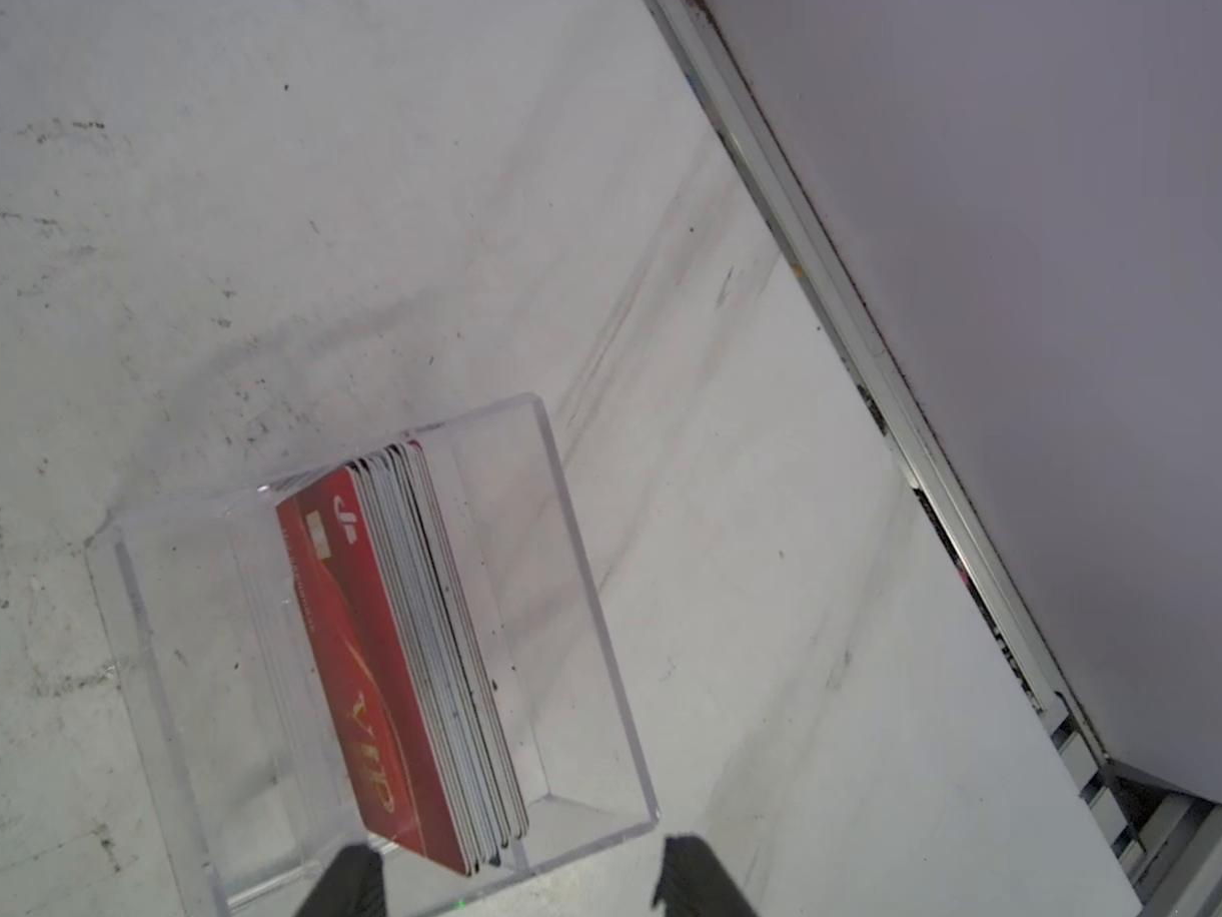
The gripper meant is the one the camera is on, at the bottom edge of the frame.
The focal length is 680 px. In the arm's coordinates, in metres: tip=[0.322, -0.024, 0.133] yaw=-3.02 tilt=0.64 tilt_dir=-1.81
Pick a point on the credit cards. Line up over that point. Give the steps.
Credit cards: at (451, 660)
Going straight down, the gripper lands at: (459, 783)
Offset right in the image ≈ -0.002 m
Offset up in the image ≈ 0.023 m
Image right, in the arm's axes = (cos(yaw), sin(yaw)) = (cos(-3.02), sin(-3.02)) = (-0.993, -0.121)
Image up, in the arm's axes = (-sin(yaw), cos(yaw)) = (0.121, -0.993)
Move = offset right × image right + offset up × image up = -0.002 × (-0.993, -0.121) + 0.023 × (0.121, -0.993) = (0.005, -0.023) m
Goal = tip + move = (0.322, -0.024) + (0.005, -0.023) = (0.327, -0.047) m
Distance to move = √(0.005² + (-0.023)²) = 0.024 m
Lined up before moving (within 0.02 m)? 0.024 ≥ 0.02, so no
